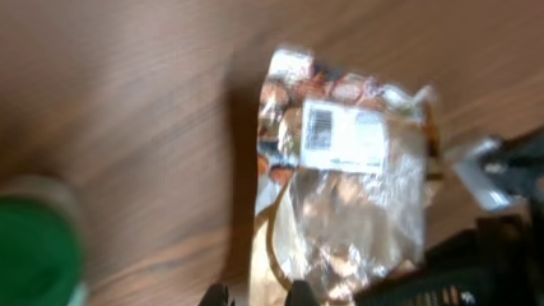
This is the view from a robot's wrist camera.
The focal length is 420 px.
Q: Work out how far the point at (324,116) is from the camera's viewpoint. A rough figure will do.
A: 0.24 metres.
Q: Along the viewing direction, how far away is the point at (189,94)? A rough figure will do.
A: 0.27 metres.
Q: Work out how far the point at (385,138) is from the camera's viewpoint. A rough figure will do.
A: 0.25 metres.
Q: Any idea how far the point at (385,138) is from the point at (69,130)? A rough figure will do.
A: 0.19 metres.
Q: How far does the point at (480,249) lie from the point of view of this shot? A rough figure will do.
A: 0.23 metres.
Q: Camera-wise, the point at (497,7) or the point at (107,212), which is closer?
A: The point at (107,212).
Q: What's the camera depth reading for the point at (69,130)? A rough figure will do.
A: 0.25 metres.
